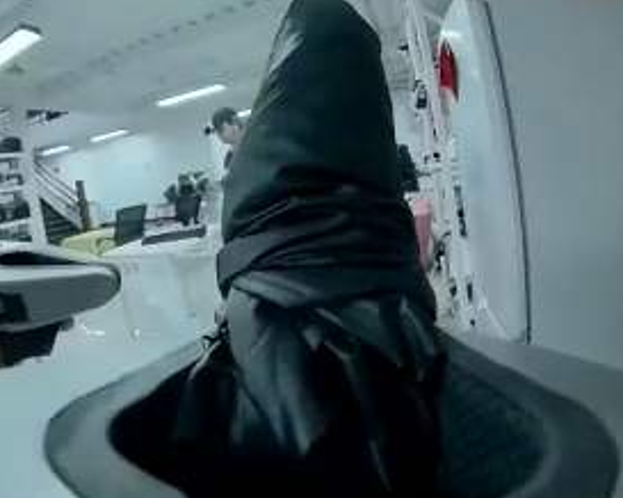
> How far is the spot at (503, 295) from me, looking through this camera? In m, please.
0.818 metres
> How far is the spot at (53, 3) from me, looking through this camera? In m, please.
2.027 metres
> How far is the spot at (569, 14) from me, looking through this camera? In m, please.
0.536 metres
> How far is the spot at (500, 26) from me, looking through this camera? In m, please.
0.586 metres
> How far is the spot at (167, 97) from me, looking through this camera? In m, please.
3.831 metres
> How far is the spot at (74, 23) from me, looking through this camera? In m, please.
2.450 metres
